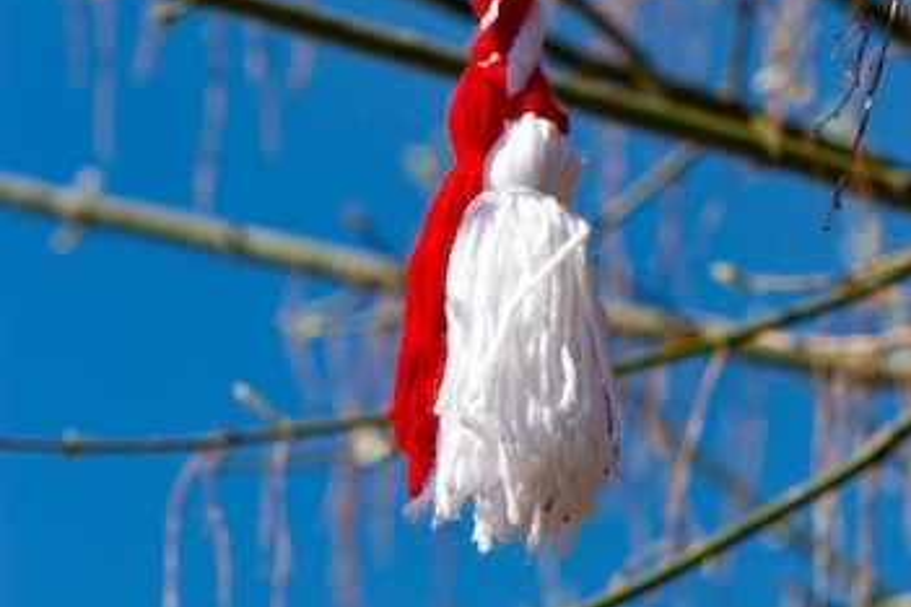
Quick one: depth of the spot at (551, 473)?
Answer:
519 mm
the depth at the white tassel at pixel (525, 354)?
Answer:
525 mm
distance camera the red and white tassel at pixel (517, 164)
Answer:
536 mm
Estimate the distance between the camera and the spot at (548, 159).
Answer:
537 mm
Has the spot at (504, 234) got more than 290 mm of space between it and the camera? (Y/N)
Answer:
Y
